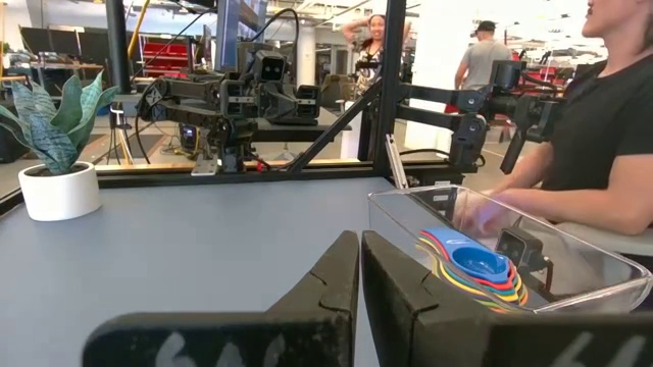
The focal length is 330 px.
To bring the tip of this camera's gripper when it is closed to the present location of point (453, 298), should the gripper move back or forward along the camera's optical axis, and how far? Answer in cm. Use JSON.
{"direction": "back", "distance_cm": 4.7}

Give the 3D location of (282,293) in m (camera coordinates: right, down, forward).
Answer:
(-0.056, 0.125, 0.389)

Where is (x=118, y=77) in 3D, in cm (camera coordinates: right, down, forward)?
(-67.5, -35.1, 105.1)

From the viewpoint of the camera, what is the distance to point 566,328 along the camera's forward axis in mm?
35

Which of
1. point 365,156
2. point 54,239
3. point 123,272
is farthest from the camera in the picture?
point 365,156

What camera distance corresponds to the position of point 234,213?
59.1 centimetres

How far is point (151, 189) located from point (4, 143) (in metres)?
4.216

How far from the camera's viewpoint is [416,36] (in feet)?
12.662

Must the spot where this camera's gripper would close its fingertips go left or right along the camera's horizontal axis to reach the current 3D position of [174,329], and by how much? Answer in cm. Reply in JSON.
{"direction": "left", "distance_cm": 2.6}

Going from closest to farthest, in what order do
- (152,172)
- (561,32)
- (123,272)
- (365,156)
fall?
(123,272) → (152,172) → (365,156) → (561,32)

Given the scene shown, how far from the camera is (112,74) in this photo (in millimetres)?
1050

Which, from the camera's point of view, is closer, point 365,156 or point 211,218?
point 211,218

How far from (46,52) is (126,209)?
15.518 ft

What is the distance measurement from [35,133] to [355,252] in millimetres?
612

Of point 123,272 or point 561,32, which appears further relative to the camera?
point 561,32

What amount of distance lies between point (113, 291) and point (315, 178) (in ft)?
1.603

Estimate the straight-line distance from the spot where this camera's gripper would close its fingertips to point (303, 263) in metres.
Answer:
0.353

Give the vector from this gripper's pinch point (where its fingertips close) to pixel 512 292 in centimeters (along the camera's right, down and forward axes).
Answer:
(16.4, 8.1, 20.2)

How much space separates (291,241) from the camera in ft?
1.660

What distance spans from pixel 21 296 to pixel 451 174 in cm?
87.2

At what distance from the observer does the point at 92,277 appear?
0.399 m

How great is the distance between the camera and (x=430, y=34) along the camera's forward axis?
3.824m

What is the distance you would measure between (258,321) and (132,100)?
1.189 metres

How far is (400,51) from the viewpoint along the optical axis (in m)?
0.746

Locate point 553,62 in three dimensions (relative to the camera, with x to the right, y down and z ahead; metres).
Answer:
(2.600, -1.444, 3.792)

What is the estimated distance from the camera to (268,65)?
0.588 metres
